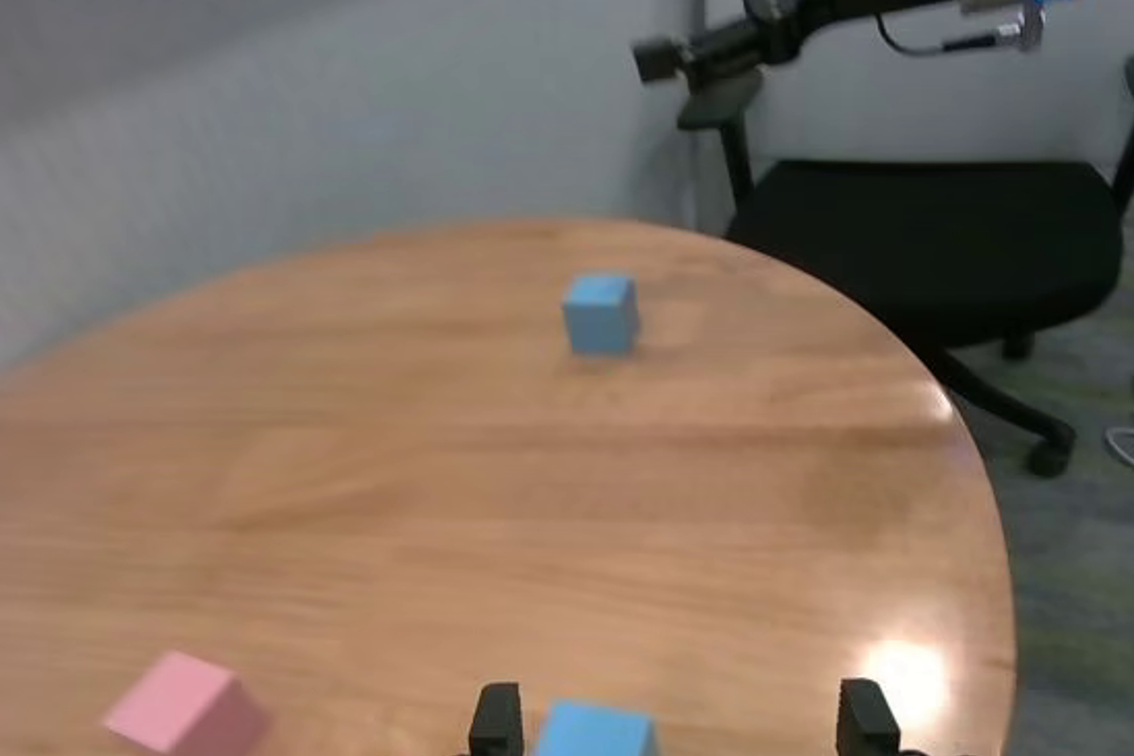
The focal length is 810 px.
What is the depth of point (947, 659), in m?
0.260
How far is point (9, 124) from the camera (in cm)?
49.2
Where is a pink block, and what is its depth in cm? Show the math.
Position in the image: (191, 717)
Endpoints: (142, 680), (244, 754)
Span in the image = √((244 - 142)² + (754 - 680)²) = 126 px
Real span ≈ 4.0 cm
Depth = focal length × real span / span in the image = 810 × 4.0 / 126 = 25.7 cm
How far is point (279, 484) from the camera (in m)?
0.381
